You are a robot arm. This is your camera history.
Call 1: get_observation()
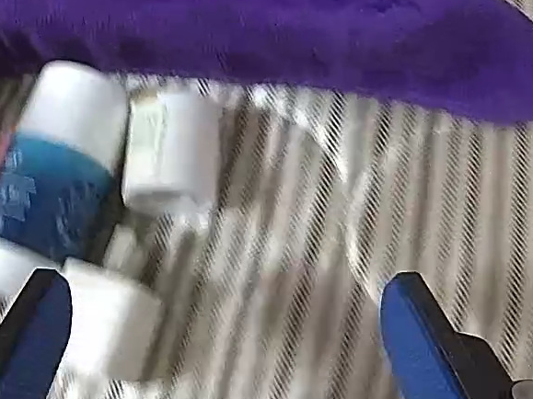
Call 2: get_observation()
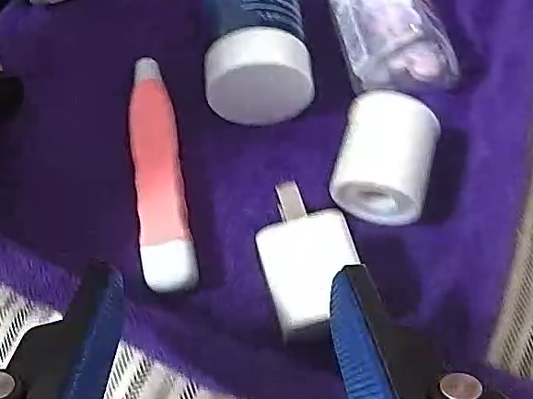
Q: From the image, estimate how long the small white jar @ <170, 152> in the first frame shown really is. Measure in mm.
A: 41
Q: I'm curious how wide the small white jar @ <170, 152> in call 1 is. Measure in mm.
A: 28
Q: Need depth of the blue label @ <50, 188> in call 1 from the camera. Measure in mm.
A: 159
